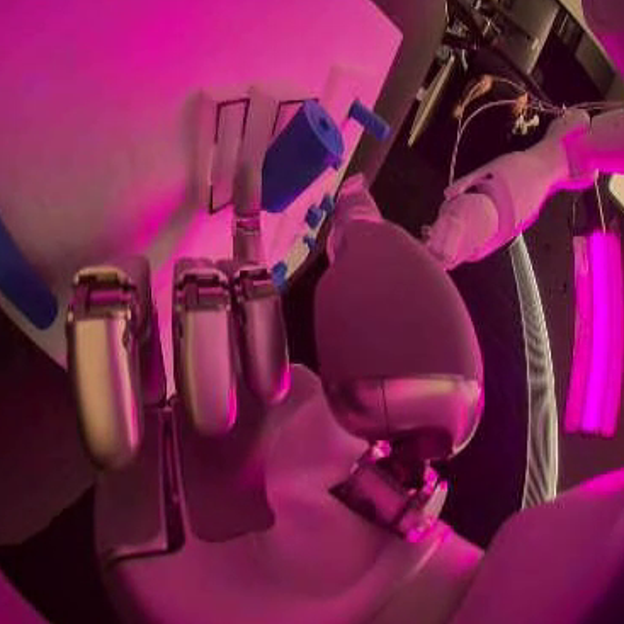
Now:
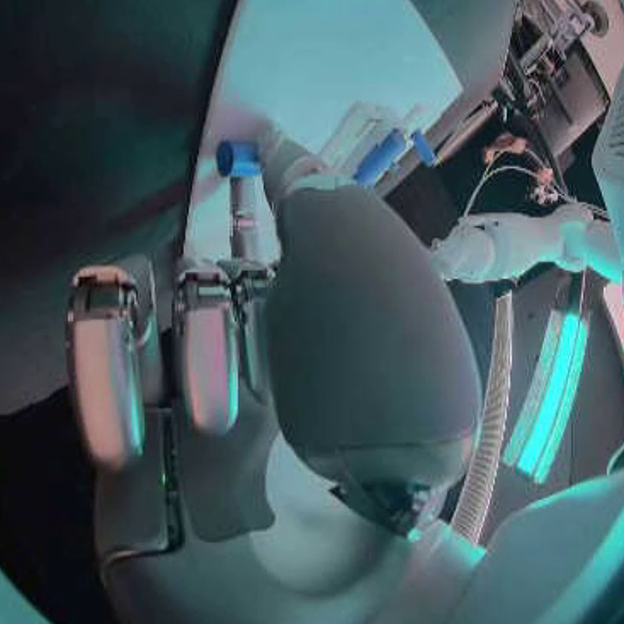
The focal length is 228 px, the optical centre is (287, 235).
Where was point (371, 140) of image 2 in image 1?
[254, 133]
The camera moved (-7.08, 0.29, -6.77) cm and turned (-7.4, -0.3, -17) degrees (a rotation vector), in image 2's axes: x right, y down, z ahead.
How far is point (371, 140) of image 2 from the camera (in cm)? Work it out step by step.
Same point in image 1: (254, 133)
Lens distortion: too large to triangulate
Depth by eye ≈ 17.6 cm
